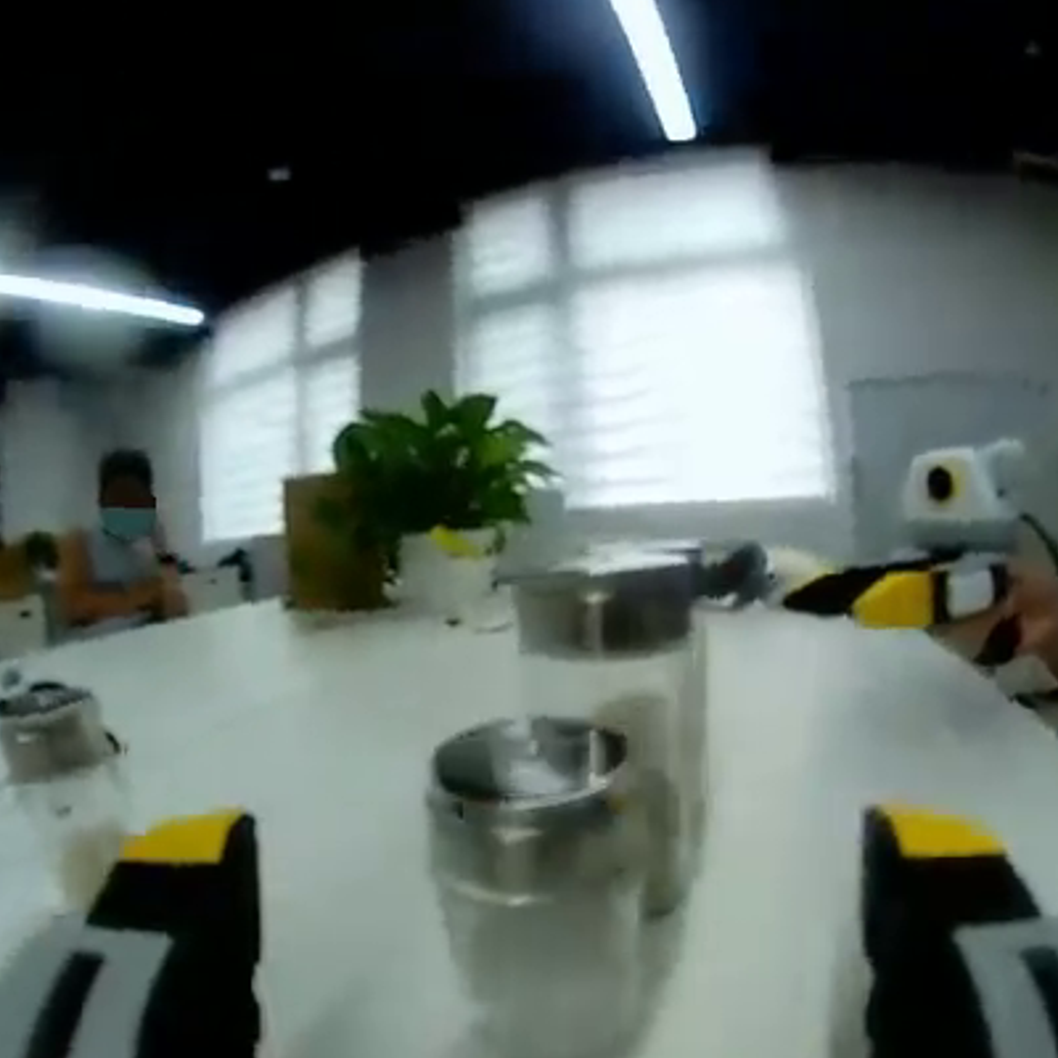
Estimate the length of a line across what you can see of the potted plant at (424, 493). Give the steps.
Physical size ~ 31.1 cm
Edge pixels: (380, 550), (496, 402)
Size in the image = sqrt((496 - 380)**2 + (550 - 402)**2) = 188 px
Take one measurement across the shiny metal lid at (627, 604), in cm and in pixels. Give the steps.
Physical size ~ 5.4 cm
Edge pixels: (514, 604), (694, 604)
Size in the image = 694 - 514 = 180 px
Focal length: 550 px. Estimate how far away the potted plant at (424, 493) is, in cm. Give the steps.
Distance from the camera = focal length * physical size / size in the image = 550 * 31.1 / 188 = 91.0 cm
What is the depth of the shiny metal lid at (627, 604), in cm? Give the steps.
Distance from the camera = focal length * physical size / size in the image = 550 * 5.4 / 180 = 16.5 cm
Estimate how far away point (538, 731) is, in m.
0.12
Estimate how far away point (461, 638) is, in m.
0.66
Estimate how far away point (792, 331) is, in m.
2.08
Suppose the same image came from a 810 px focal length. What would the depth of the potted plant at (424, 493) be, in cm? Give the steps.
Distance from the camera = focal length * physical size / size in the image = 810 * 31.1 / 188 = 134.0 cm
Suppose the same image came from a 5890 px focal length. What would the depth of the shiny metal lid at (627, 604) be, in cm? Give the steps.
Distance from the camera = focal length * physical size / size in the image = 5890 * 5.4 / 180 = 176.7 cm
